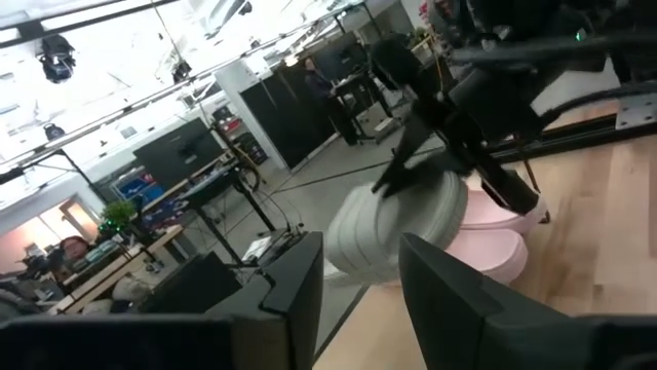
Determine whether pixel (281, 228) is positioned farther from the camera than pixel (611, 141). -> yes
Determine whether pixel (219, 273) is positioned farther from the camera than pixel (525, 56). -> yes
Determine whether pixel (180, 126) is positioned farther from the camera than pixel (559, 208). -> yes
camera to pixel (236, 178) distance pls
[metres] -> 3.12
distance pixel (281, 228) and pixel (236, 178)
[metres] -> 0.75
